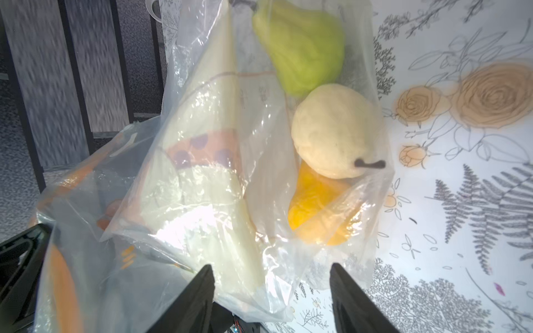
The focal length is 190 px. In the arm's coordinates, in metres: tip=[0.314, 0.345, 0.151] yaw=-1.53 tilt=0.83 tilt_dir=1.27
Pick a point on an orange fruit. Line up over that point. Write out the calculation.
Orange fruit: at (314, 210)
Where the gripper would land: (369, 199)
Error right in the picture ~ -0.019 m
Error up in the picture ~ 0.005 m (measured parallel to the ground, though from here the point appears below the landing spot)
Picture right, in the arm's axes = (cos(yaw), sin(yaw)) = (cos(-1.53), sin(-1.53)) = (0.041, -0.999)
Picture up, in the arm's axes = (-sin(yaw), cos(yaw)) = (0.999, 0.041)
Move = error right * picture right + error up * picture up = -0.019 * (0.041, -0.999) + 0.005 * (0.999, 0.041) = (0.004, 0.019) m
New position = tip + move = (0.314, 0.345) + (0.004, 0.019) = (0.318, 0.364) m
Distance to move = sqrt(0.004**2 + 0.019**2) = 0.019 m
Lined up to begin with (within 0.02 m)? 0.019 < 0.02, so yes
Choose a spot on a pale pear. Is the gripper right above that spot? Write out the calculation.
Pale pear: at (334, 133)
Where the gripper would land: (369, 199)
Error right in the picture ~ -0.005 m
Error up in the picture ~ 0.064 m
Picture right, in the arm's axes = (cos(yaw), sin(yaw)) = (cos(-1.53), sin(-1.53)) = (0.041, -0.999)
Picture up, in the arm's axes = (-sin(yaw), cos(yaw)) = (0.999, 0.041)
Move = error right * picture right + error up * picture up = -0.005 * (0.041, -0.999) + 0.064 * (0.999, 0.041) = (0.064, 0.008) m
New position = tip + move = (0.314, 0.345) + (0.064, 0.008) = (0.378, 0.353) m
Distance to move = sqrt(0.064**2 + 0.008**2) = 0.064 m
Lined up (within 0.02 m)? 0.064 >= 0.02, so no
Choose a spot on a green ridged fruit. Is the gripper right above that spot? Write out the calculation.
Green ridged fruit: at (300, 49)
Where the gripper would land: (369, 199)
Error right in the picture ~ -0.044 m
Error up in the picture ~ 0.125 m
Picture right, in the arm's axes = (cos(yaw), sin(yaw)) = (cos(-1.53), sin(-1.53)) = (0.041, -0.999)
Picture up, in the arm's axes = (-sin(yaw), cos(yaw)) = (0.999, 0.041)
Move = error right * picture right + error up * picture up = -0.044 * (0.041, -0.999) + 0.125 * (0.999, 0.041) = (0.123, 0.049) m
New position = tip + move = (0.314, 0.345) + (0.123, 0.049) = (0.437, 0.394) m
Distance to move = sqrt(0.123**2 + 0.049**2) = 0.132 m
Lined up (within 0.02 m)? 0.132 >= 0.02, so no
